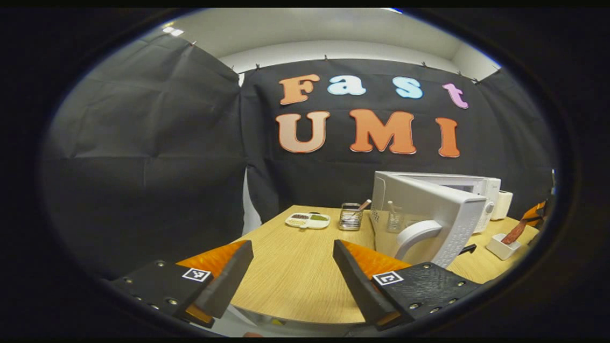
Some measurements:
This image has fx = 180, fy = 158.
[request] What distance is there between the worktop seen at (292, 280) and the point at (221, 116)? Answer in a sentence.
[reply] Measured point to point, the worktop seen at (292, 280) and the point at (221, 116) are 1.072 meters apart.
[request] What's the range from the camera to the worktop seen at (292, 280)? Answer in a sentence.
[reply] The range from the camera to the worktop seen at (292, 280) is 0.275 meters.
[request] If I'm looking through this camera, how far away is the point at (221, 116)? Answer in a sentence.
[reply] In this image, the depth of the point at (221, 116) is roughly 0.958 meters.
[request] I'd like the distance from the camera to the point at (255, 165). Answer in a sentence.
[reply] The z-distance from the camera to the point at (255, 165) is 1.140 meters.
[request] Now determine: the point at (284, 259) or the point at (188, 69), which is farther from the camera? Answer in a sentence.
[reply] Between the point at (284, 259) and the point at (188, 69), the more distant from the lens is the point at (188, 69).
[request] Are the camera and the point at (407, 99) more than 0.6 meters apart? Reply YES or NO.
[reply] YES
